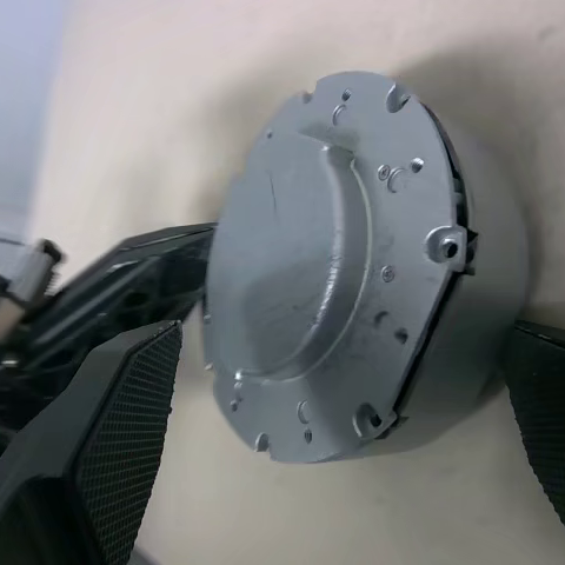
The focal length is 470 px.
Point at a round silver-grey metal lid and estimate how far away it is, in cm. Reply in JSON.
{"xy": [339, 246], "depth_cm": 8.7}
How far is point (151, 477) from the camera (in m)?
0.080
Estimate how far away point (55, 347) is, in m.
0.133
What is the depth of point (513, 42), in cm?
11.0
